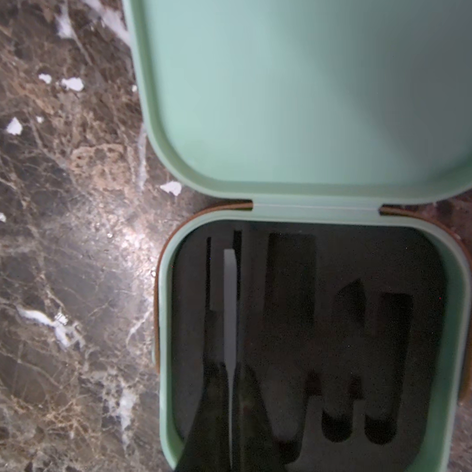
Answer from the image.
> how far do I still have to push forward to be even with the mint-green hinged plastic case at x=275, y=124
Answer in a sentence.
Looking down the gripper's axis, the fingertips are behind the mint-green hinged plastic case by 0.046 m.
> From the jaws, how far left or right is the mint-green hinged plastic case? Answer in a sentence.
The left-right offset of the mint-green hinged plastic case with respect to the end effector is 0.017 m right.
